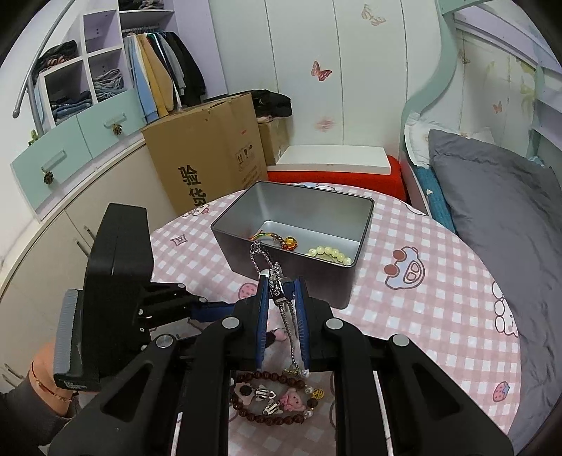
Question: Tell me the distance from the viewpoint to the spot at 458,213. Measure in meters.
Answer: roughly 0.564 meters

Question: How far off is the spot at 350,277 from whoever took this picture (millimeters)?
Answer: roughly 159 millimeters

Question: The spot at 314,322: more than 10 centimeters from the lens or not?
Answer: no

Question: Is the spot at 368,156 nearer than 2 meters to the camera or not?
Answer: yes

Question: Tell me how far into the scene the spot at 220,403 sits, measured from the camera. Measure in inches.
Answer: roughly 1.6 inches

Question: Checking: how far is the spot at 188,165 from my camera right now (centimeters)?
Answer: roughly 83.9 centimeters

